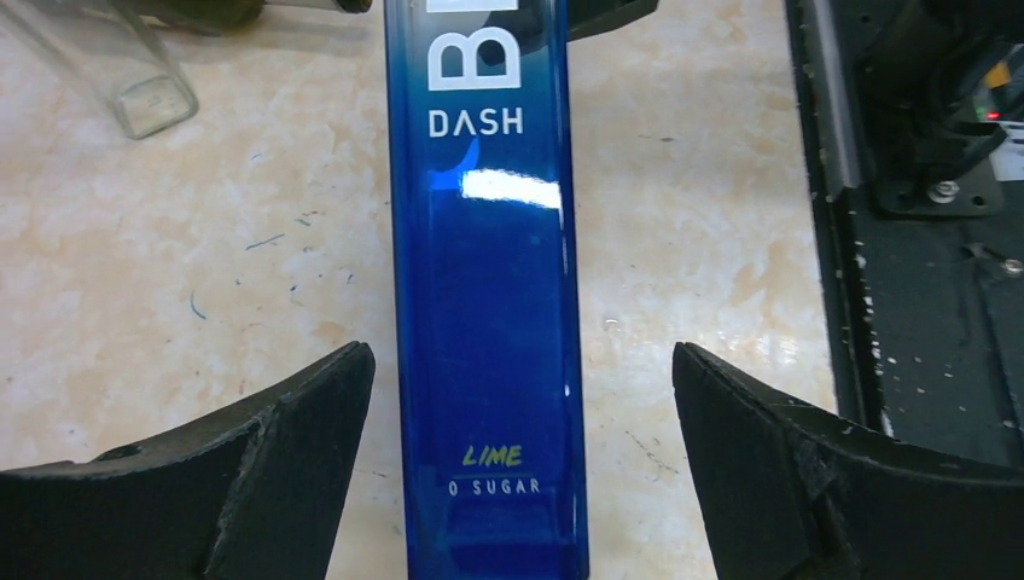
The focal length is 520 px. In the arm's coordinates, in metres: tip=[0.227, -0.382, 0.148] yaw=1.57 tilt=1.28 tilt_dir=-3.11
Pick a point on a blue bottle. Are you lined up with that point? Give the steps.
Blue bottle: pixel (478, 87)
Where the gripper would land, going straight down: (525, 369)
Gap right in the picture ~ -0.011 m
Gap up in the picture ~ 0.082 m
Picture right, in the arm's axes = (cos(yaw), sin(yaw)) = (cos(1.57), sin(1.57)) = (0.001, 1.000)
Picture up, in the arm's axes = (-sin(yaw), cos(yaw)) = (-1.000, 0.001)
Move = gap right * picture right + gap up * picture up = -0.011 * (0.001, 1.000) + 0.082 * (-1.000, 0.001) = (-0.082, -0.011) m
Target = tip + move = (0.227, -0.382) + (-0.082, -0.011) = (0.145, -0.393) m
Length of the move = sqrt((-0.082)**2 + (-0.011)**2) = 0.083 m
Lined up (within 0.02 m)? 0.083 >= 0.02, so no
